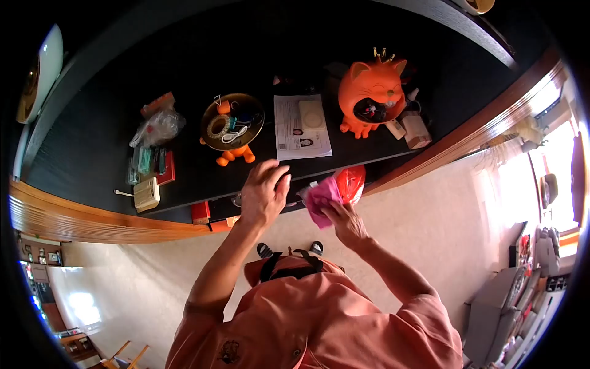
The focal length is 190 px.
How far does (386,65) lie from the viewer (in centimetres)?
31.9

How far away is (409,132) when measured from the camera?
19.95 inches

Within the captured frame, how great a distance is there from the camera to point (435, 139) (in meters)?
0.479

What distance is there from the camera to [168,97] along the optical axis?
1.492 feet

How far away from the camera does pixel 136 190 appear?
16.64 inches

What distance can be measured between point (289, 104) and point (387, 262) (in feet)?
1.696

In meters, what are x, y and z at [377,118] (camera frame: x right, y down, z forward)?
(0.198, -0.154, 0.424)

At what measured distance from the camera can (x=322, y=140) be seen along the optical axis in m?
0.512

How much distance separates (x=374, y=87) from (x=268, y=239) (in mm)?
1281

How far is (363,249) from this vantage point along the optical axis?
1.447 ft

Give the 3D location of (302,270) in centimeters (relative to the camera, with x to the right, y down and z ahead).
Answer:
(0.8, 21.1, 40.5)

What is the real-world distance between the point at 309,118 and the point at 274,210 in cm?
28.6

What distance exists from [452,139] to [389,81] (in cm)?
30.9

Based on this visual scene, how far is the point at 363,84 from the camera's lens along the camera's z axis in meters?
0.342

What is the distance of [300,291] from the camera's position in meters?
0.328

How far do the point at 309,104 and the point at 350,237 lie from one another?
38.3 centimetres

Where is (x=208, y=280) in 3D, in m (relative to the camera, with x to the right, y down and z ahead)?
(-0.180, 0.201, 0.306)
